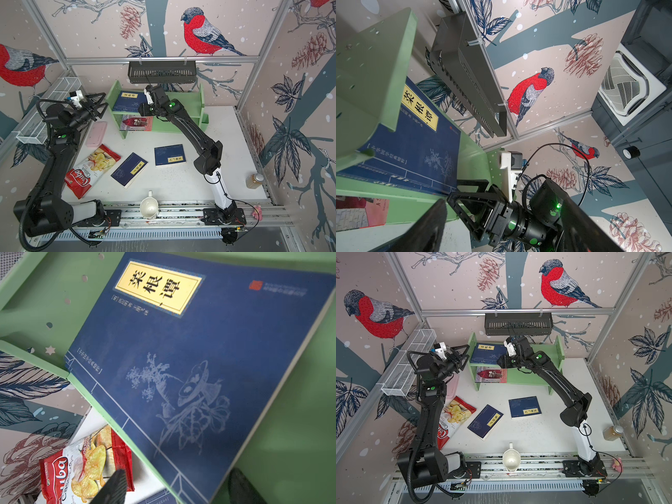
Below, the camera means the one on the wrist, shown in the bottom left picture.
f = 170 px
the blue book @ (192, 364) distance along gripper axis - 4 cm
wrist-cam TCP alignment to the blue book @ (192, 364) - 1 cm right, 5 cm up
